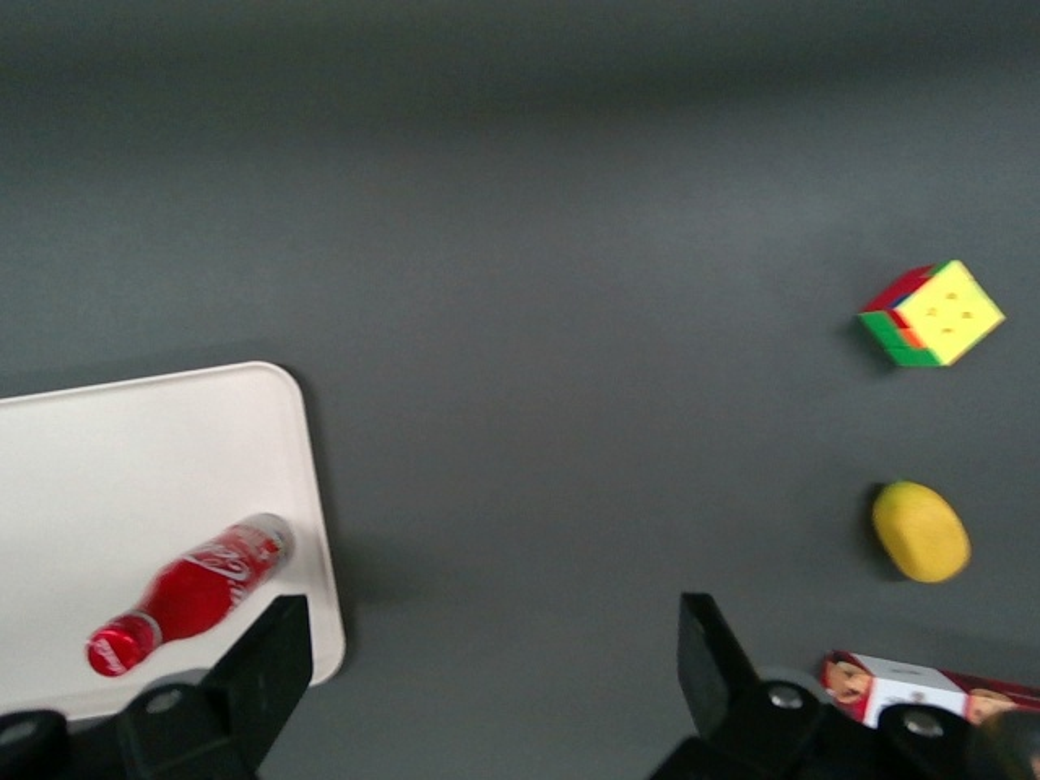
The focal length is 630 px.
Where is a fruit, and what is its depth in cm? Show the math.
Pixel: (920, 532)
Edges: (885, 553), (952, 509)
Span in pixels = √((952 - 885)² + (553 - 509)²) = 80 px
Physical span ≈ 5.9 cm
Depth = focal length · physical span / span in pixels = 630 · 5.9 / 80 = 46.5 cm
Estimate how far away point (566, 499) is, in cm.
50.8
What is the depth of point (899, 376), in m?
0.506
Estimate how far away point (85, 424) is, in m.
0.496
